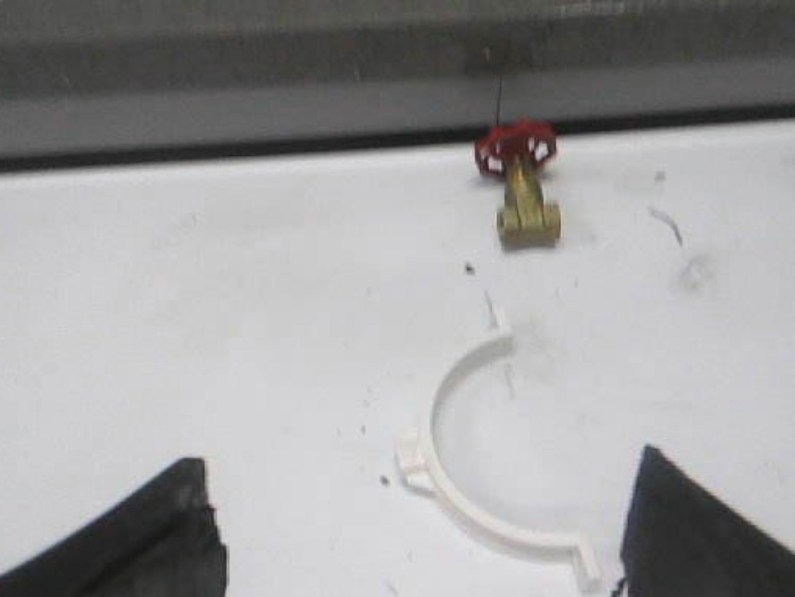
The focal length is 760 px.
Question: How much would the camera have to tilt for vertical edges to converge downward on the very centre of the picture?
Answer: around 41°

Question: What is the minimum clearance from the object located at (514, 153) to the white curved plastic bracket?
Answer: around 2.1 inches

